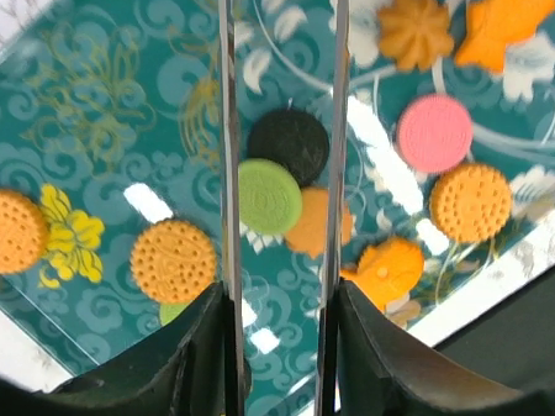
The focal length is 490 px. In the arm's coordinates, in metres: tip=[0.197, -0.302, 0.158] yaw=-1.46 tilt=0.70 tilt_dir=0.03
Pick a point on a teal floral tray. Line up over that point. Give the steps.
Teal floral tray: pixel (90, 116)
Spot straight below the gripper: (267, 226)
Offset right in the picture ≈ -0.097 m
Offset up in the picture ≈ 0.060 m
Picture right, in the arm's axes = (cos(yaw), sin(yaw)) = (cos(-1.46), sin(-1.46)) = (0.111, -0.994)
Picture up, in the arm's axes = (-sin(yaw), cos(yaw)) = (0.994, 0.111)
Move = offset right · picture right + offset up · picture up = -0.097 · (0.111, -0.994) + 0.060 · (0.994, 0.111) = (0.049, 0.103) m
Goal = tip + move = (0.197, -0.302) + (0.049, 0.103) = (0.246, -0.199) m
Distance to move = √(0.049² + 0.103²) = 0.114 m
Already lined up (within 0.02 m)? 0.114 ≥ 0.02, so no
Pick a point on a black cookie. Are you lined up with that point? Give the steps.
Black cookie: pixel (287, 137)
Spot straight below the gripper: (267, 226)
Offset right in the picture ≈ 0.012 m
Offset up in the picture ≈ 0.048 m
Picture right, in the arm's axes = (cos(yaw), sin(yaw)) = (cos(-1.46), sin(-1.46)) = (0.111, -0.994)
Picture up, in the arm's axes = (-sin(yaw), cos(yaw)) = (0.994, 0.111)
Move = offset right · picture right + offset up · picture up = 0.012 · (0.111, -0.994) + 0.048 · (0.994, 0.111) = (0.049, -0.007) m
Goal = tip + move = (0.197, -0.302) + (0.049, -0.007) = (0.246, -0.309) m
Distance to move = √(0.049² + (-0.007)²) = 0.049 m
Lined up (within 0.02 m)? 0.049 ≥ 0.02, so no
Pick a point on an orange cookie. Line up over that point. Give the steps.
Orange cookie: pixel (3, 230)
Spot straight below the gripper: (267, 226)
Offset right in the picture ≈ -0.146 m
Offset up in the picture ≈ -0.001 m
Picture right, in the arm's axes = (cos(yaw), sin(yaw)) = (cos(-1.46), sin(-1.46)) = (0.111, -0.994)
Picture up, in the arm's axes = (-sin(yaw), cos(yaw)) = (0.994, 0.111)
Move = offset right · picture right + offset up · picture up = -0.146 · (0.111, -0.994) + (-0.001) · (0.994, 0.111) = (-0.017, 0.145) m
Goal = tip + move = (0.197, -0.302) + (-0.017, 0.145) = (0.180, -0.157) m
Distance to move = √((-0.017)² + 0.145²) = 0.146 m
Already lined up (within 0.02 m)? 0.146 ≥ 0.02, so no
